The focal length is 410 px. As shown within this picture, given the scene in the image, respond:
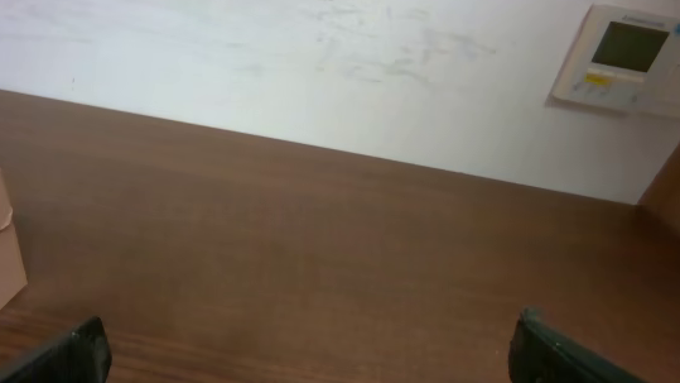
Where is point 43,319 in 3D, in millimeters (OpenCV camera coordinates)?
(-205, 88, 267)

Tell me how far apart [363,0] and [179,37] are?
0.830 ft

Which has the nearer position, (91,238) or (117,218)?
(91,238)

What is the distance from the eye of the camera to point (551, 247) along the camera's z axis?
51.3cm

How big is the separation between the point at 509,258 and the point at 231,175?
1.097 ft

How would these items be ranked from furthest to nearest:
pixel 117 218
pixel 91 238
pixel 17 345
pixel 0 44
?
pixel 0 44 → pixel 117 218 → pixel 91 238 → pixel 17 345

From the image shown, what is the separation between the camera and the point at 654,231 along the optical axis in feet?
2.017

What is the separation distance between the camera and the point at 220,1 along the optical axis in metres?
0.525

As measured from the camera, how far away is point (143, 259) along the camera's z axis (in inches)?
13.31

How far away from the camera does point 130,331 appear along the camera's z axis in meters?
0.276

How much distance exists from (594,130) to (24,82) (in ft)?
2.767

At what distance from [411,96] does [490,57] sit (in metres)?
0.114

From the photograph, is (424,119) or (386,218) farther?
(424,119)

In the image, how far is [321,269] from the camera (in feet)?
1.250

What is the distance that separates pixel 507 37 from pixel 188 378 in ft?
1.793

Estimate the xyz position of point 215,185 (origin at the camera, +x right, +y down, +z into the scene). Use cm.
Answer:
(-14.5, -0.7, 46.7)

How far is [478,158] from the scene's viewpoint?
64.3cm

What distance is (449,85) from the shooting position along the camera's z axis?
1.927ft

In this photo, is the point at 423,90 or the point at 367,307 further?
the point at 423,90

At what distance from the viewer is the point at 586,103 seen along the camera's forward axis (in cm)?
59.4

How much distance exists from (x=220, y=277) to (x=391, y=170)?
0.334m

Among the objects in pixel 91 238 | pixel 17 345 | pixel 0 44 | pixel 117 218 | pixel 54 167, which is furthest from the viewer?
pixel 0 44

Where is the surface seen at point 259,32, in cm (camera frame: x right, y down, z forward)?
(-11.0, -21.5, 54.5)
